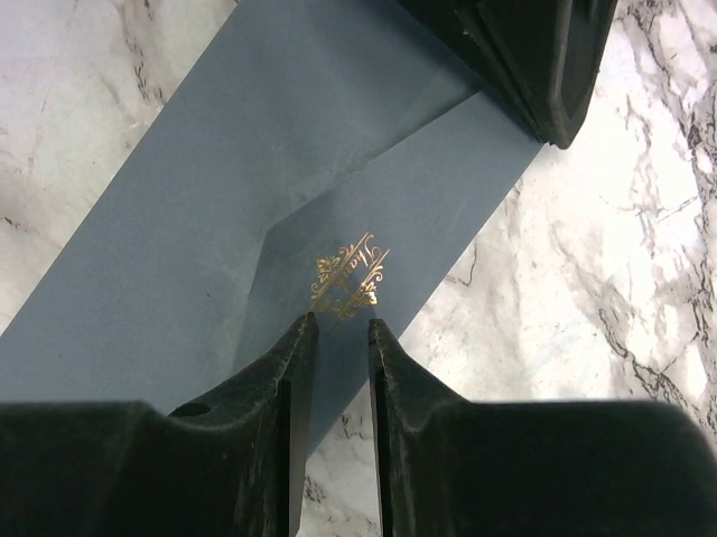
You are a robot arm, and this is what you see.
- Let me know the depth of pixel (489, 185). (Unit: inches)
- 6.0 inches
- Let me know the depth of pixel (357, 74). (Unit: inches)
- 5.8 inches
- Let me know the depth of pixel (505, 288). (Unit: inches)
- 6.2 inches
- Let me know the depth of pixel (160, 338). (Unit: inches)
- 5.9 inches
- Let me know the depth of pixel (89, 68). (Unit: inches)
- 5.6 inches
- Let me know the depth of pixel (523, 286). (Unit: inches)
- 6.2 inches
